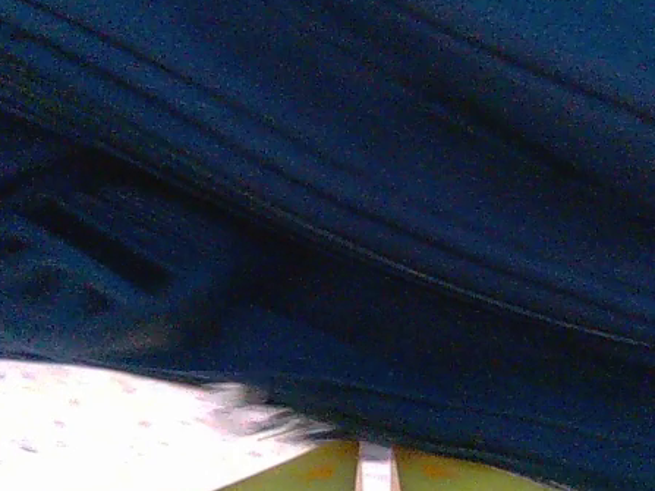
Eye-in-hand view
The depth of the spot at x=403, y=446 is 85 mm.
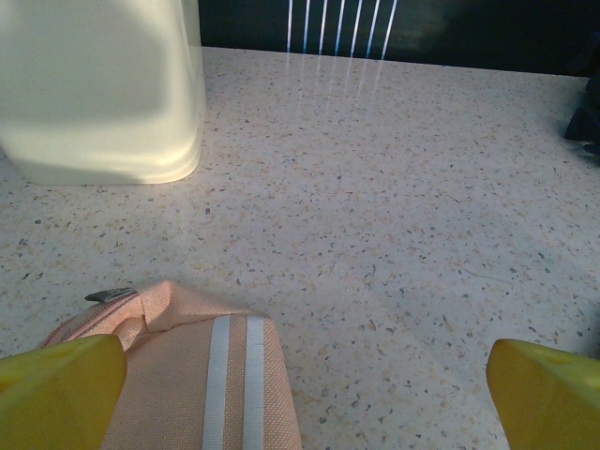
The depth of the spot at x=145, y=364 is 138 mm.
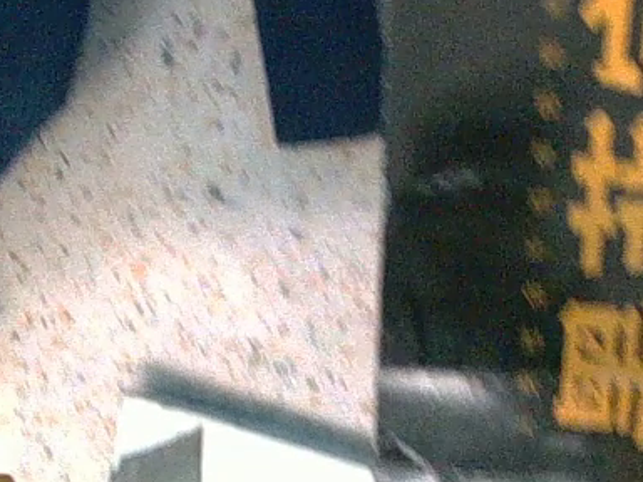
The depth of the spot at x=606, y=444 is 114 mm.
